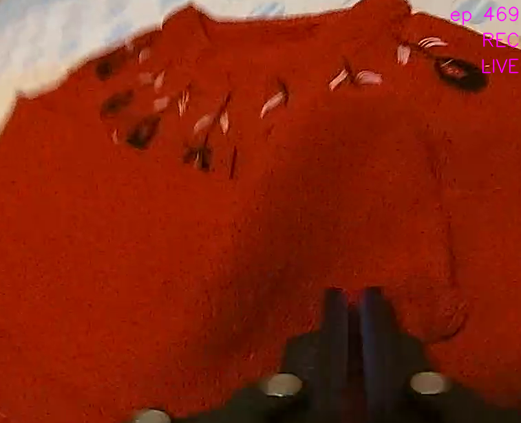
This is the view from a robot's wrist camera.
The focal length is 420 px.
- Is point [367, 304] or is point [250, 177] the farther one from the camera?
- Point [250, 177].
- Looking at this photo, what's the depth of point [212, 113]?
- 22.2 centimetres.
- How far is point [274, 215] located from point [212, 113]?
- 9.2 centimetres.
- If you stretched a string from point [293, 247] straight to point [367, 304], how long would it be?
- 4.6 centimetres.
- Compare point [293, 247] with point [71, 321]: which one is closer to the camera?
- Point [293, 247].
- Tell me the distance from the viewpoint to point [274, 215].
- 15.4 centimetres.
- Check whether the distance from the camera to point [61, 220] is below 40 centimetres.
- Yes.
